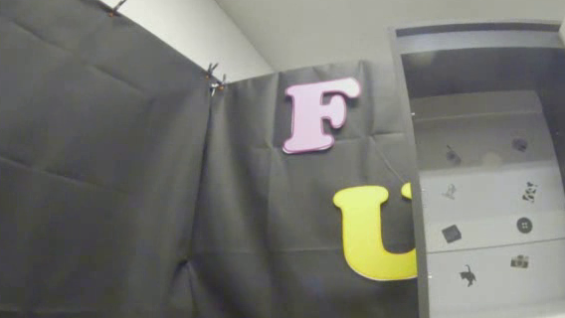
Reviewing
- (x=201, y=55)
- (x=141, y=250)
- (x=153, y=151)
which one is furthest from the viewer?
(x=201, y=55)

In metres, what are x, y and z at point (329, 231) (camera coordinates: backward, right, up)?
(-0.919, 0.138, -0.244)

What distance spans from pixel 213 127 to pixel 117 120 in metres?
0.43

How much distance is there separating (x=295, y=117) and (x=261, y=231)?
0.48 meters

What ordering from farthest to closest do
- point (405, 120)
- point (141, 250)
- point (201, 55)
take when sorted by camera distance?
point (201, 55), point (141, 250), point (405, 120)

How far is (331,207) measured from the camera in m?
0.95

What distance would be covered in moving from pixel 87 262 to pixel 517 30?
48.25 inches

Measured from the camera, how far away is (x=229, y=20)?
2342 millimetres

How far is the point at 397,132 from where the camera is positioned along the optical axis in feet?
3.27

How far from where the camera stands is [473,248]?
0.61 meters

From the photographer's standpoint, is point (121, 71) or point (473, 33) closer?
point (473, 33)

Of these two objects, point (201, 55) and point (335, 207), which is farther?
point (201, 55)

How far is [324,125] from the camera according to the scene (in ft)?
3.66

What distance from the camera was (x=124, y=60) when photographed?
0.97m

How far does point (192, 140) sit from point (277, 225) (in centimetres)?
50.7

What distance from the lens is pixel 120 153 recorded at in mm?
920

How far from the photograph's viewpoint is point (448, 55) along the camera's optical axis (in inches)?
22.58

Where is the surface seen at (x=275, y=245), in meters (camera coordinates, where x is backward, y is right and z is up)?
(-0.960, -0.029, -0.305)

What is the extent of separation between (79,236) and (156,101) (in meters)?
0.59

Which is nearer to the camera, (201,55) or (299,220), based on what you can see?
(299,220)

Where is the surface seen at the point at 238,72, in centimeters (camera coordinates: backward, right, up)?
(-241.1, -36.6, 77.4)

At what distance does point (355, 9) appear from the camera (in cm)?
218.9

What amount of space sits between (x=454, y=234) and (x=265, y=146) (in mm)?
720
